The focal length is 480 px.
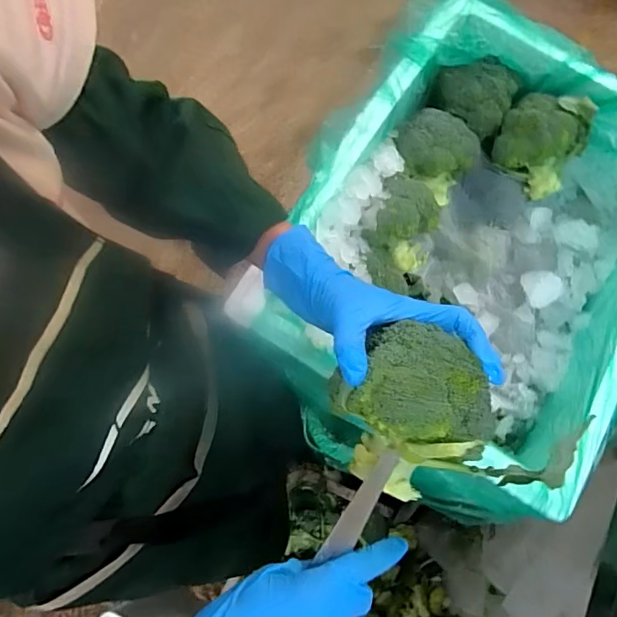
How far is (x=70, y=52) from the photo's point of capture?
265 millimetres

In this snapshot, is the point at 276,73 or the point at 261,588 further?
the point at 276,73

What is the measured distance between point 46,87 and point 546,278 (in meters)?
0.565

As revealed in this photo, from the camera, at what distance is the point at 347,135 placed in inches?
22.74

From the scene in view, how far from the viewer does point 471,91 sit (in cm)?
61.8

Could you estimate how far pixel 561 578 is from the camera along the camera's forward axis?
760 millimetres

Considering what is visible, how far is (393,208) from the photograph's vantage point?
0.565 metres

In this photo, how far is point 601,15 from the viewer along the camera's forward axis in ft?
4.984

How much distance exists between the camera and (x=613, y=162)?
62.7cm

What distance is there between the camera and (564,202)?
2.243 feet

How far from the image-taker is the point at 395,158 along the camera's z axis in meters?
0.579

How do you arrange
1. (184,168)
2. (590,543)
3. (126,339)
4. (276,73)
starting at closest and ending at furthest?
(126,339) < (184,168) < (590,543) < (276,73)

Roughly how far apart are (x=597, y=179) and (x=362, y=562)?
62.6 centimetres

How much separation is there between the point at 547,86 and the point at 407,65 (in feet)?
0.637

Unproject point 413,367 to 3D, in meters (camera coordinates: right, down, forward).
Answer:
(0.068, 0.037, 0.289)

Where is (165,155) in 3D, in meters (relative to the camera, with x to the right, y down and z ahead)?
(-0.098, -0.109, 0.367)

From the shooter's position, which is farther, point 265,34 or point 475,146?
point 265,34

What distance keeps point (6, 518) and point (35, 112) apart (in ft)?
0.706

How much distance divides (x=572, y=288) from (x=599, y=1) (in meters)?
1.469

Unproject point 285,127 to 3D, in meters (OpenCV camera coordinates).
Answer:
(-0.057, -0.601, 1.655)

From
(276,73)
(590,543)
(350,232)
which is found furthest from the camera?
(276,73)

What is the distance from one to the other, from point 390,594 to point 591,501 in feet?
1.389

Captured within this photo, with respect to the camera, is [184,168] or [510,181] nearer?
[184,168]
